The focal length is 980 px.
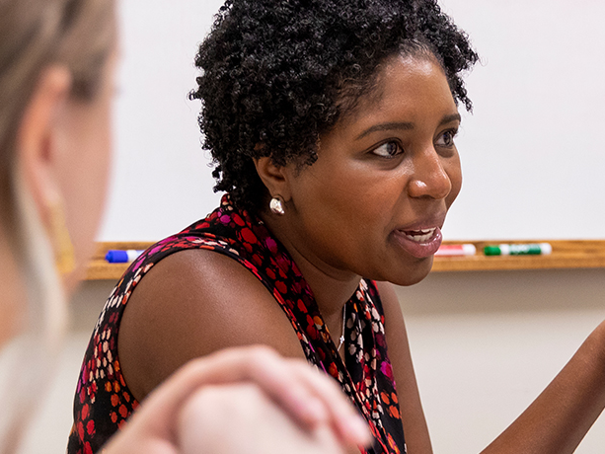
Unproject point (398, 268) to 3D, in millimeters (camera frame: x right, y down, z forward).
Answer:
(117, 52, 1202)

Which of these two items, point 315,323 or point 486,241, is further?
point 486,241

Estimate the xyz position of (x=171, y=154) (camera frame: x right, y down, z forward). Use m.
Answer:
(-0.23, -0.13, 1.72)

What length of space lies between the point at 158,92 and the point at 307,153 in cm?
60

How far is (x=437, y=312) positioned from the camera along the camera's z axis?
194cm

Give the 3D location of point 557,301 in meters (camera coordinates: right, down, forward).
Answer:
(0.53, 0.16, 2.05)

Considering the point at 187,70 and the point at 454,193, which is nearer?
the point at 454,193

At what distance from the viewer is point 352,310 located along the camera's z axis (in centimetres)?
136

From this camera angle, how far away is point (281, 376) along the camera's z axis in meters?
0.44

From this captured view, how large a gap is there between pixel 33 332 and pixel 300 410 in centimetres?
13

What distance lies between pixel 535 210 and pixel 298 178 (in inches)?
36.7

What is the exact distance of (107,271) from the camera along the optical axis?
1635 millimetres

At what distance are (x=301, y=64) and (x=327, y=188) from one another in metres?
0.15

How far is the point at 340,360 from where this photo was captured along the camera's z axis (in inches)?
48.8

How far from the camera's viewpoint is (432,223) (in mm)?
1202

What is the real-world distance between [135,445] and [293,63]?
0.75 metres

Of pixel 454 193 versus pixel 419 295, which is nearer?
pixel 454 193

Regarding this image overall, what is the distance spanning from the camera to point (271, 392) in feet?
1.45

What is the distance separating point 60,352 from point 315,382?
132mm

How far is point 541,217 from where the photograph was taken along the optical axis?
79.0 inches

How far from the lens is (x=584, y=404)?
1.00 meters

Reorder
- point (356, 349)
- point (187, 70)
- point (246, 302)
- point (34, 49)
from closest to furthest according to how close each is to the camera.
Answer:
1. point (34, 49)
2. point (246, 302)
3. point (356, 349)
4. point (187, 70)

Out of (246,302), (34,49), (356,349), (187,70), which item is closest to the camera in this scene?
(34,49)
